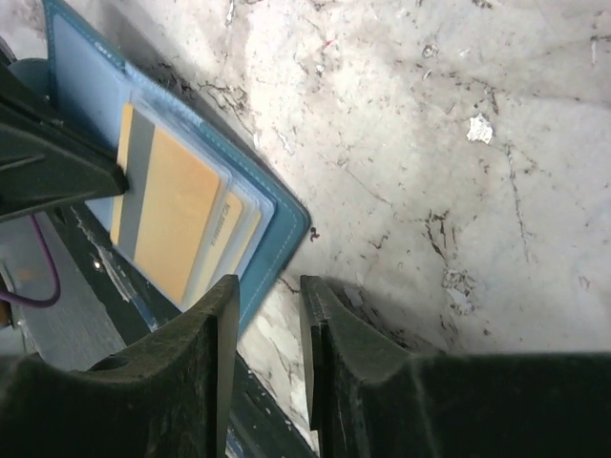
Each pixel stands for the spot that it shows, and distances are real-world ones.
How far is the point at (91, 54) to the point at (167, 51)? Looks like 3.2 cm.
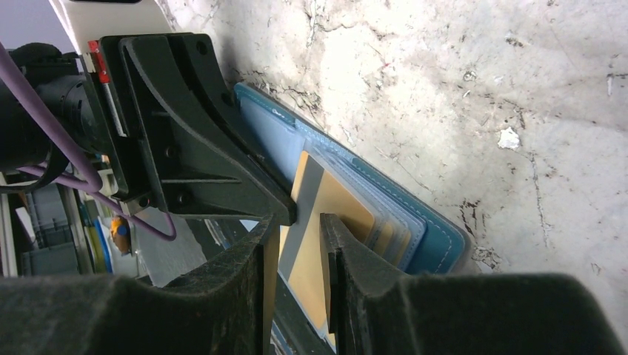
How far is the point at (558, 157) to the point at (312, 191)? Looks like 10.3 cm.
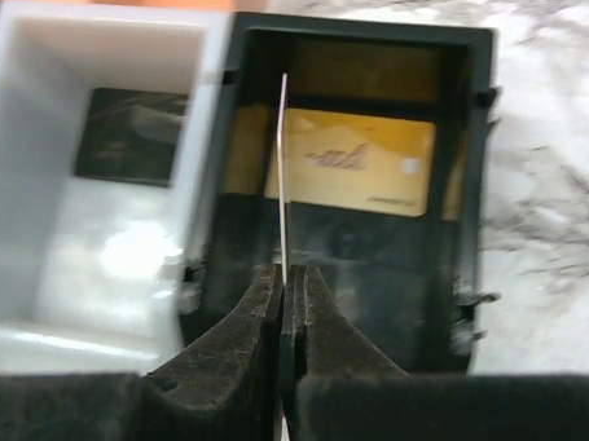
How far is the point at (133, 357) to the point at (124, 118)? Looks like 14.6 cm.
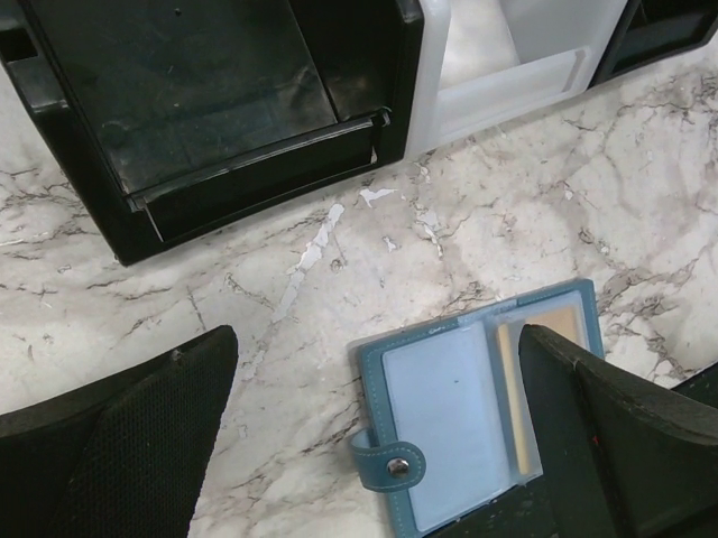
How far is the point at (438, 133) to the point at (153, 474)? Looks like 17.2 cm.
